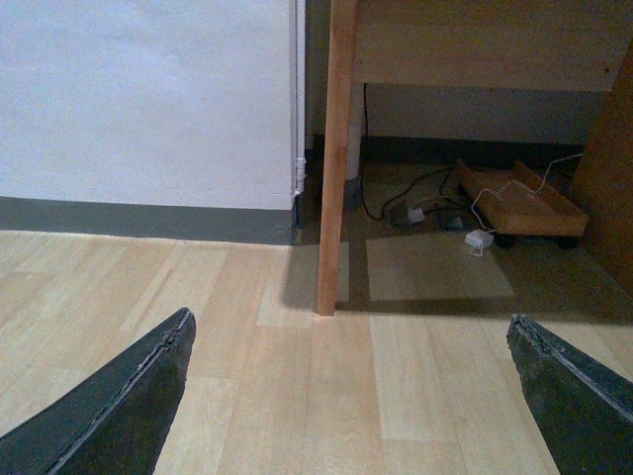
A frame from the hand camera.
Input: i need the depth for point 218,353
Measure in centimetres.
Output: 77.7 centimetres
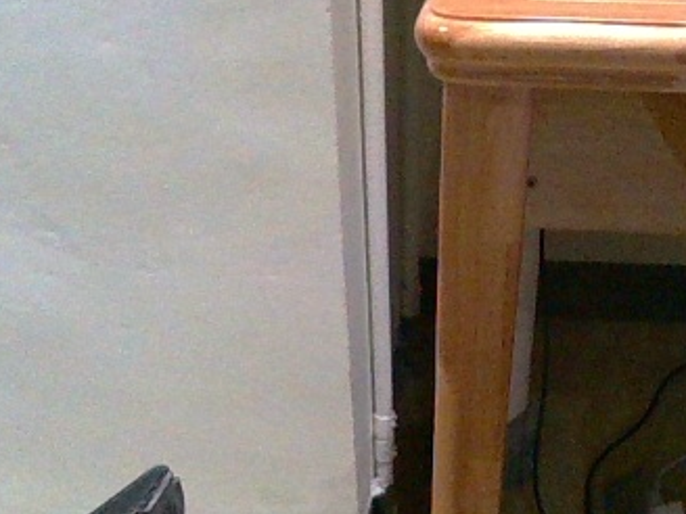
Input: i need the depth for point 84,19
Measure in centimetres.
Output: 67.5 centimetres
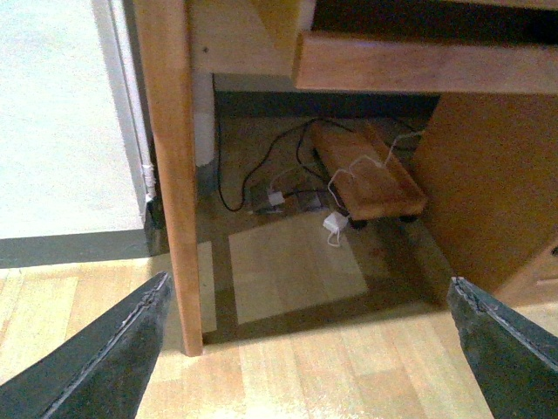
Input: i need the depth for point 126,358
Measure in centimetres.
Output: 7.7 centimetres
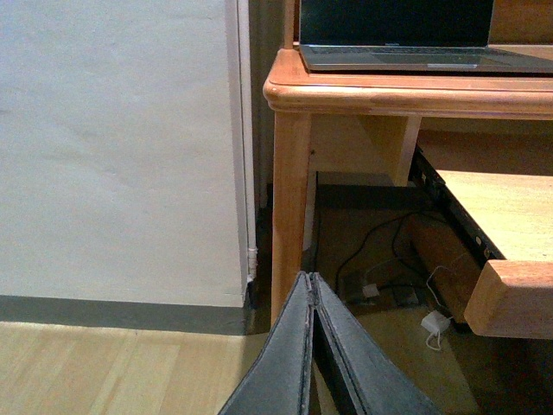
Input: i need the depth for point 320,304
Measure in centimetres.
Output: 8.3 centimetres
